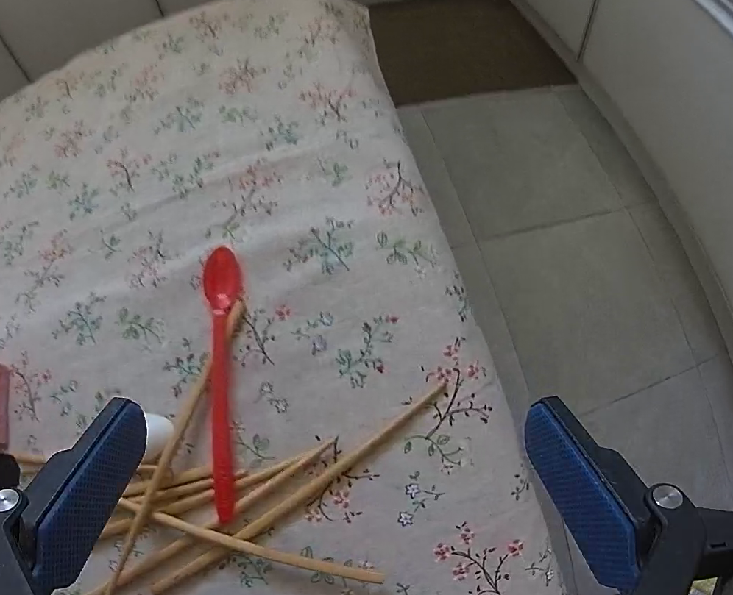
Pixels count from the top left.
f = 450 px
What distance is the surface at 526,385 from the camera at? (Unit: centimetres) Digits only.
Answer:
60.1
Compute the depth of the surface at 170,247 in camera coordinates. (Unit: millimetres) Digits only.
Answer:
339
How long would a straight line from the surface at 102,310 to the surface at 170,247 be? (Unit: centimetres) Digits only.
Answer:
7.6
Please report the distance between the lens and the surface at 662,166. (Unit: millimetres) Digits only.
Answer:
622
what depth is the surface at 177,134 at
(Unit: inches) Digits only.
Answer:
15.3
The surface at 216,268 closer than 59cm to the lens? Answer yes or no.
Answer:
yes
